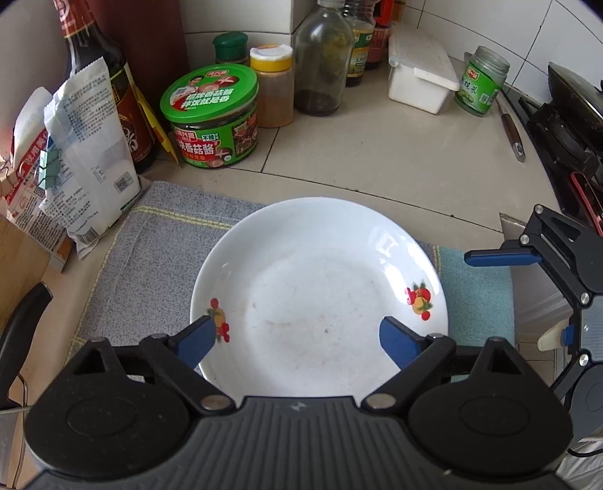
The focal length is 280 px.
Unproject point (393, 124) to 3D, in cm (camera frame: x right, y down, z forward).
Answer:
(13.5, -18.2, 35.1)

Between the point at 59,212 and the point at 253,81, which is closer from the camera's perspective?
the point at 59,212

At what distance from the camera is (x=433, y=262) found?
0.253 metres

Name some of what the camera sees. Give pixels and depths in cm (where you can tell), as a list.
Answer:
- stove [565,124]
- white lidded box [418,75]: 31.2 cm

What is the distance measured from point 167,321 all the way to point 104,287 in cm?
8.0

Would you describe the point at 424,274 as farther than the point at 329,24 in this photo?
No

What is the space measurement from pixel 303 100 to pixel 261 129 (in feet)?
0.222

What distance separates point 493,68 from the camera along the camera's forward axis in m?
0.305

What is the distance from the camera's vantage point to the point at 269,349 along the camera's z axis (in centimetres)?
19.6

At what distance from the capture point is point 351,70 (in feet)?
1.170

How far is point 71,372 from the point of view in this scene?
0.062m

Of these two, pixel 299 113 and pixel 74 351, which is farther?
pixel 299 113

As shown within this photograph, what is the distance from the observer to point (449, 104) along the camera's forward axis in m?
0.401

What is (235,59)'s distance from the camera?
264 millimetres

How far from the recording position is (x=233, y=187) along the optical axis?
284 millimetres

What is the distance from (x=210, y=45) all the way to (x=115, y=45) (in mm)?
152

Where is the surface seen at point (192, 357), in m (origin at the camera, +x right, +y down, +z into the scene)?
(-0.046, 0.045, 0.109)

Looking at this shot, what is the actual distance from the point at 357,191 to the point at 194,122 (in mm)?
180
